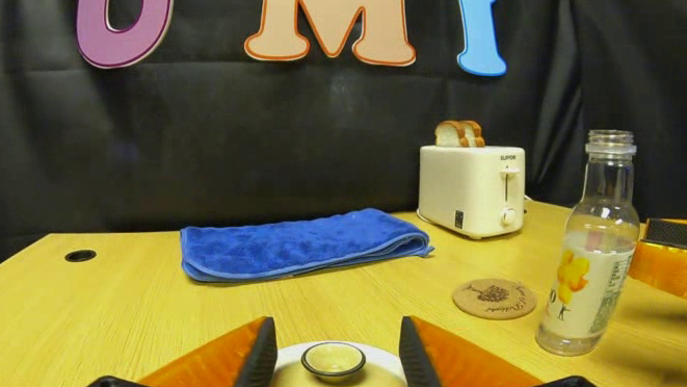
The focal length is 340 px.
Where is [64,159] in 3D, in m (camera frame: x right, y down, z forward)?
(-0.514, -0.063, 0.453)

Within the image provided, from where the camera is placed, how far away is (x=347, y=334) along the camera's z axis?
0.262 m

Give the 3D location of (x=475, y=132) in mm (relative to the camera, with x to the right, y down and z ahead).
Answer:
(224, -115, 523)

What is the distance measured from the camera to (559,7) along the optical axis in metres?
0.702

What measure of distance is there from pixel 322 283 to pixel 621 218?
1.016 ft

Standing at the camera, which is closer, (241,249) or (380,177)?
(241,249)

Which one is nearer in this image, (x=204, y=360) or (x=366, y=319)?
(x=204, y=360)

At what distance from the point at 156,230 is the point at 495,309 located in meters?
0.558

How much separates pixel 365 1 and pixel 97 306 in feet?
2.312

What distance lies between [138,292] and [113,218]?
290mm

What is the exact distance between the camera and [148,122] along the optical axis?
0.494 meters

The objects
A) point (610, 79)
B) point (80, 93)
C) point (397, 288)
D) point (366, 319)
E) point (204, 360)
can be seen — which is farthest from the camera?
point (610, 79)

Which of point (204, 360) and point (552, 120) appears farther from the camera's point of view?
point (552, 120)

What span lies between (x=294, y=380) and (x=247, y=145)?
1.619 ft

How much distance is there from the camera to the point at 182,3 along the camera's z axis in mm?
453

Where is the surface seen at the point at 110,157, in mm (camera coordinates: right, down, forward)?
(-414, -68, 485)

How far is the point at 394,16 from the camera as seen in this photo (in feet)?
1.888

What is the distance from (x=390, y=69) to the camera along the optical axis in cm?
60.0

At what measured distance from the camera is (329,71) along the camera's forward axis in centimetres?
56.9

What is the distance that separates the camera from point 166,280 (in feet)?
1.164

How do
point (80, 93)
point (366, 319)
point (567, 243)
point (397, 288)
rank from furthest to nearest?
point (80, 93) → point (397, 288) → point (366, 319) → point (567, 243)

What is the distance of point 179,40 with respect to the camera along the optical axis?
1.547ft

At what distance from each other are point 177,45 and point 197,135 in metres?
0.190
